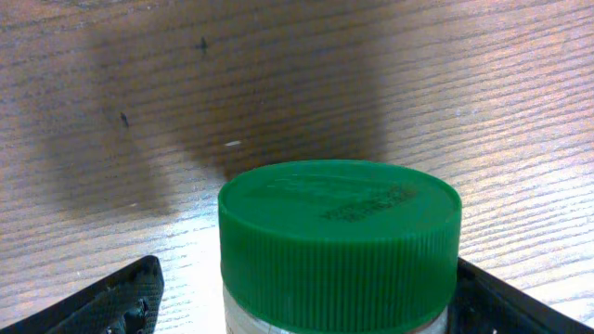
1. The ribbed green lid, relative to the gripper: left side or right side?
right
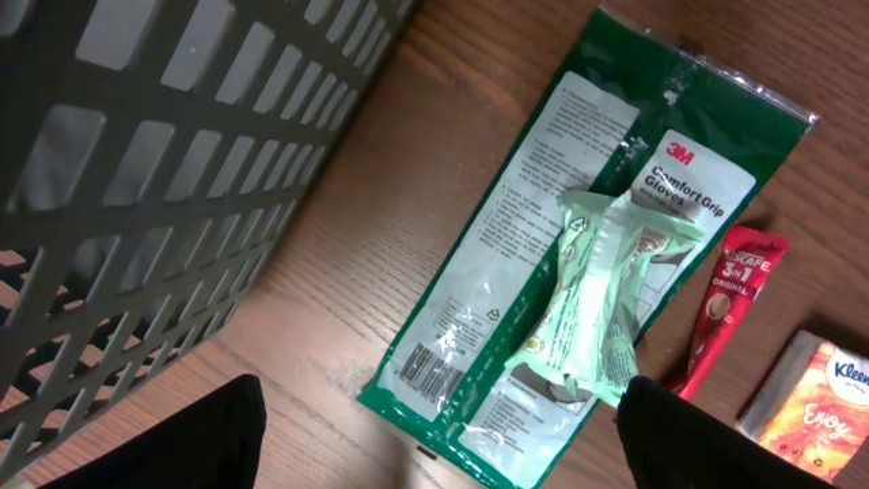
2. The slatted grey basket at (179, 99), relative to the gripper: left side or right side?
left
